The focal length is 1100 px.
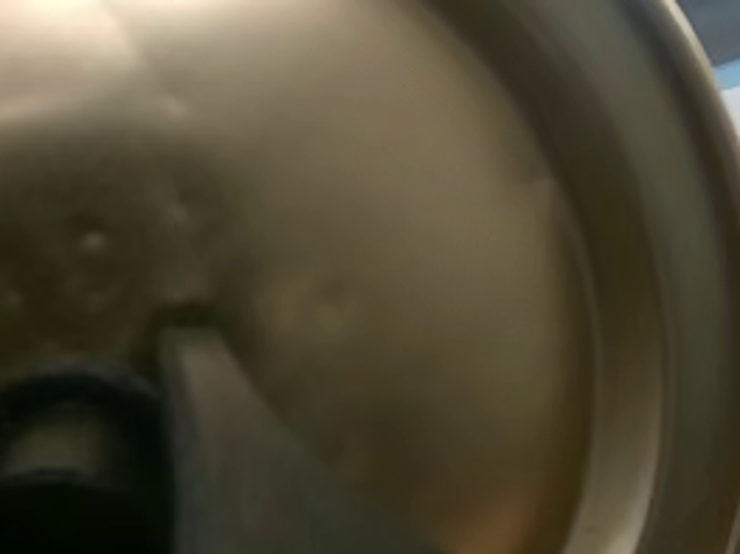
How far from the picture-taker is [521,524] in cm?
15.6

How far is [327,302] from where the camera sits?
0.143 meters

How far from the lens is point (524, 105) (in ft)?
0.471

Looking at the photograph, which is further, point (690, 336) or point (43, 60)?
point (690, 336)

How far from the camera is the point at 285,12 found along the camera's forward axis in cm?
13.4

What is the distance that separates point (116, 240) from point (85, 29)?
27 millimetres

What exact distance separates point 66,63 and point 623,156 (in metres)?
0.071

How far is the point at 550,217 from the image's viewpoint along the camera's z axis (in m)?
0.148

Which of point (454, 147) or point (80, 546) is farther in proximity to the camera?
point (454, 147)

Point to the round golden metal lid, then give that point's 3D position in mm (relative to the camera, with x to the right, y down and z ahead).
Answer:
(122,23), at (-30, -31, 130)

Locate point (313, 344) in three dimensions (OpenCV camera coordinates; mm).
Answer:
(-8, 8, 144)

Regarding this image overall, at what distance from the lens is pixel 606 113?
14.3cm

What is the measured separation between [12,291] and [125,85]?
29 millimetres

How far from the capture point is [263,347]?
142mm

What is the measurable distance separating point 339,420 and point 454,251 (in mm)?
27

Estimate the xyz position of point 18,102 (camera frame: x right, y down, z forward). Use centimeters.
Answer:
(-4.3, -2.1, 12.8)

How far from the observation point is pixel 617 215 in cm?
14.8
